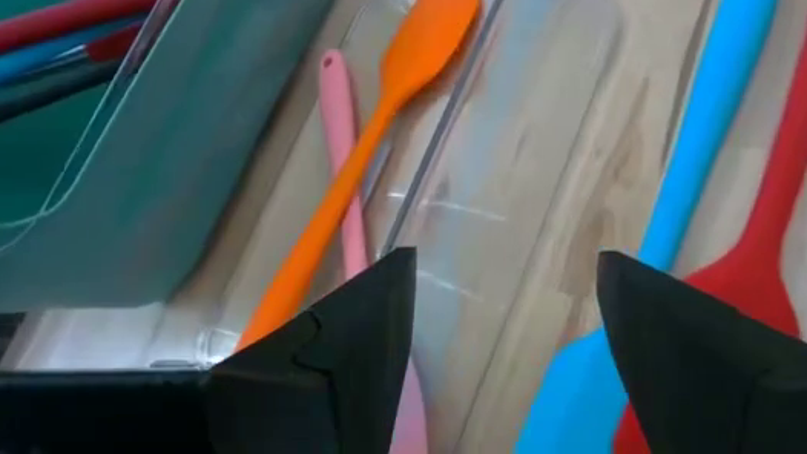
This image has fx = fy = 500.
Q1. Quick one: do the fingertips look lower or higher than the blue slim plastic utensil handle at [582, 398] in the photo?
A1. higher

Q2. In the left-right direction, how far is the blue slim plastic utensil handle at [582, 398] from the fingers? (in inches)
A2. 1 in to the right

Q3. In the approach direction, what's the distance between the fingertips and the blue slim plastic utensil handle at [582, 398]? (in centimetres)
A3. 3 cm

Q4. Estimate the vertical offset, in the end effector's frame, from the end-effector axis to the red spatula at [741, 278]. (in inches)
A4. 1 in down

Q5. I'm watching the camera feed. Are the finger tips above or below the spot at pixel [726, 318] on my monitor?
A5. above

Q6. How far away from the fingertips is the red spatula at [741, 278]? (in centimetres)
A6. 9 cm

